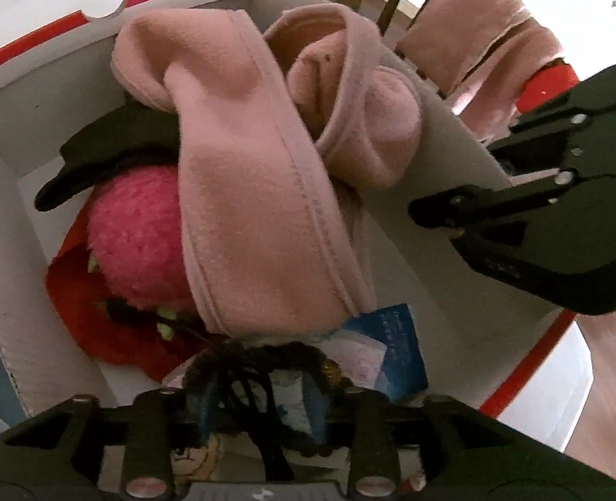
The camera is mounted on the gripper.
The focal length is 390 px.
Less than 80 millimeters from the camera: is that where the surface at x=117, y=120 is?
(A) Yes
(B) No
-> (B) No
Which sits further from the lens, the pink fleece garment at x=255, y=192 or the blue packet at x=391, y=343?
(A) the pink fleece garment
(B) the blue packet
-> (B) the blue packet
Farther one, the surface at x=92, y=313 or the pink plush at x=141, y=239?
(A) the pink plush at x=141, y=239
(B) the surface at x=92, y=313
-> (B) the surface at x=92, y=313
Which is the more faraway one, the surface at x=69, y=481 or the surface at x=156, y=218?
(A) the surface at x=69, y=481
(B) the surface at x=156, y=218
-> (B) the surface at x=156, y=218
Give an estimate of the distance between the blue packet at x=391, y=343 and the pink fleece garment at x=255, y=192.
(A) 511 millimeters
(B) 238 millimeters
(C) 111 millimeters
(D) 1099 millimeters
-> (C) 111 millimeters
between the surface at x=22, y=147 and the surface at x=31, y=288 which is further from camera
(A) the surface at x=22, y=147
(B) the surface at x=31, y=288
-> (A) the surface at x=22, y=147
